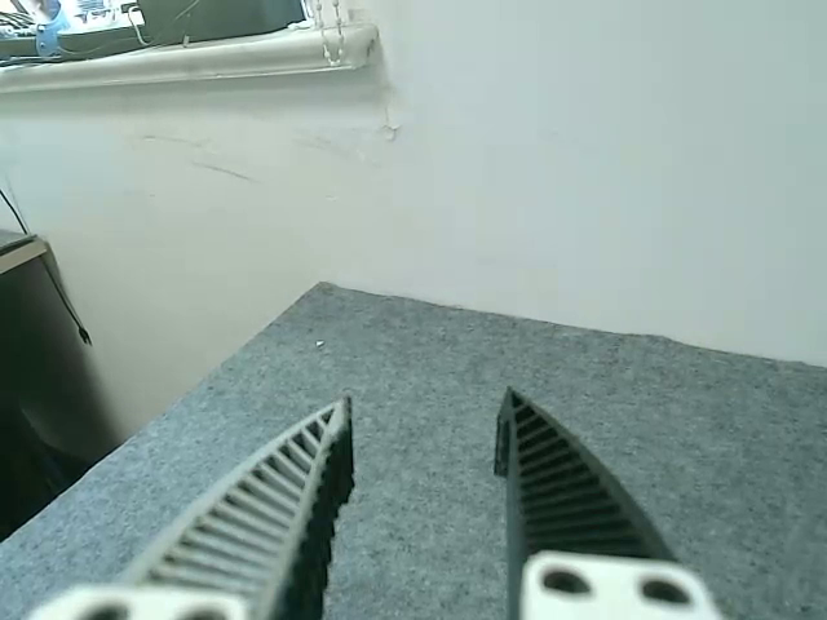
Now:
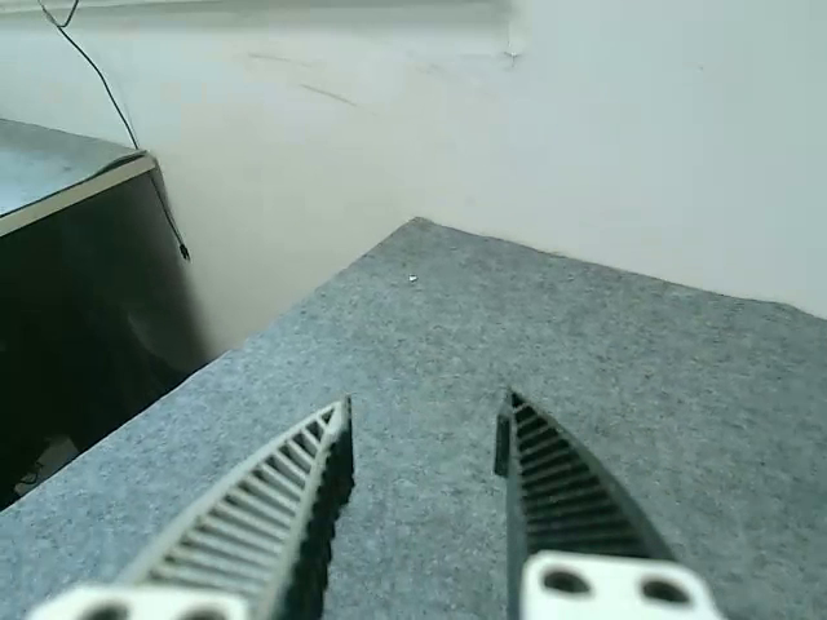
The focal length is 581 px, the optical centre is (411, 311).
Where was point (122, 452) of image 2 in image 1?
[18, 559]
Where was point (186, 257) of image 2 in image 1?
[87, 341]
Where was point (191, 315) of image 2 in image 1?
[95, 402]
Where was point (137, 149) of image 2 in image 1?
[26, 234]
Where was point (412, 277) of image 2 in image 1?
[319, 341]
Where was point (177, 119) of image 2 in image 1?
[68, 202]
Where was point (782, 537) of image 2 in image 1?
[676, 554]
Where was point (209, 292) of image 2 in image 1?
[113, 376]
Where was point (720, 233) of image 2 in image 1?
[594, 277]
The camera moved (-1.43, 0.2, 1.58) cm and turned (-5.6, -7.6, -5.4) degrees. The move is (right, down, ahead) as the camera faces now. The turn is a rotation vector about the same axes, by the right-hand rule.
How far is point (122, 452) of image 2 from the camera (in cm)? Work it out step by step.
Same point in image 1: (18, 559)
Lens distortion: small
Without the rotation = (18, 559) rotated by (5.6, 7.6, 5.4) degrees = (115, 448)
Parallax in x = 115 - 122 = -7 px, too small to triangulate
Estimated depth ≈ 43.0 cm
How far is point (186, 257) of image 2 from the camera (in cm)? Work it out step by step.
Same point in image 1: (87, 341)
Lens distortion: small
Without the rotation = (87, 341) rotated by (5.6, 7.6, 5.4) degrees = (182, 259)
Parallax in x = 182 - 186 = -4 px, too small to triangulate
Estimated depth ≈ 112.5 cm
